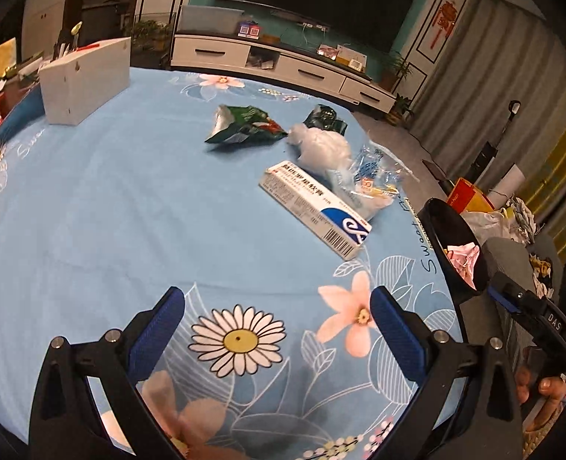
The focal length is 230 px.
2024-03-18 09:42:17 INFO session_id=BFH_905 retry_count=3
Prompt: Tell me the depth offset from the blue flowered tablecloth seen at [100, 209] to the white TV cabinet seen at [286, 68]. (in cm)
Response: 131.3 cm

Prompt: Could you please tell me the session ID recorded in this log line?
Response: The session ID is BFH_905.

Prompt: Estimate depth: the dark green wrapper seen at [325, 118]. (in cm)
Response: 34.4 cm

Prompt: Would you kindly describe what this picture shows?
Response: A gripper reaches over a table with a blue floral cloth, on which there are a white and blue box, some crumpled wrappers and plastic bags, with a living room behind.

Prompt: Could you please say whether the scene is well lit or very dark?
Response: The scene is well lit, and the tabletop is easy to see.

Prompt: What's the distance between the blue flowered tablecloth seen at [100, 209] and the crumpled white bag seen at [323, 146]? (in cm)
Response: 26.5 cm

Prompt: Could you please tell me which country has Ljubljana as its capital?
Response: Ljubljana is the capital of Slovenia.

Prompt: In this picture, how far from the camera is the crumpled white bag seen at [323, 146]? (in cm)
Response: 26.8 cm

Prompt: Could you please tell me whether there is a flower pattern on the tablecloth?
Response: Yes, the tablecloth has a flower pattern.

